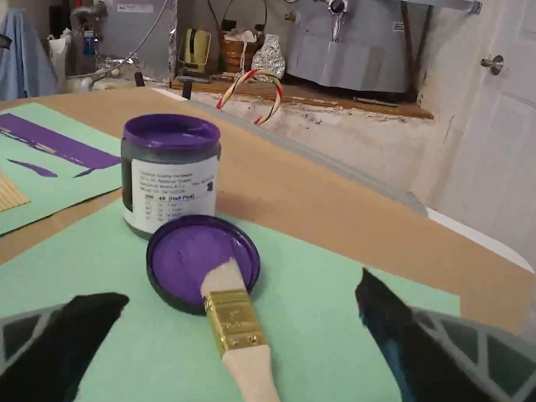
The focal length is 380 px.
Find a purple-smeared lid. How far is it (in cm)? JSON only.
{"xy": [189, 245], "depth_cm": 24.8}
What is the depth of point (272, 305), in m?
0.233
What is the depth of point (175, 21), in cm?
156.1
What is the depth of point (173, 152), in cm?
24.6
